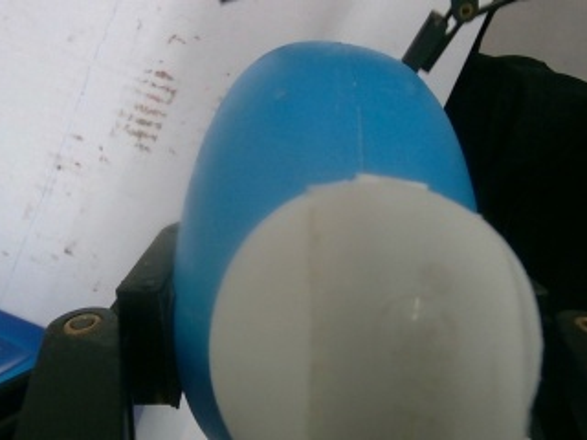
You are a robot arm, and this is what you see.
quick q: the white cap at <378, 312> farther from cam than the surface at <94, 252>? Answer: no
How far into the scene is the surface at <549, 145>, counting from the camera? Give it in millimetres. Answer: about 441mm
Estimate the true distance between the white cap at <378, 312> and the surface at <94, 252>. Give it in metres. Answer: about 0.353m
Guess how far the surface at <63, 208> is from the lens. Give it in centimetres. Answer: about 35.0cm
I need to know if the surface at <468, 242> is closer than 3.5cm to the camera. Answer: no
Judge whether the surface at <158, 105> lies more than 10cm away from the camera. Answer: yes
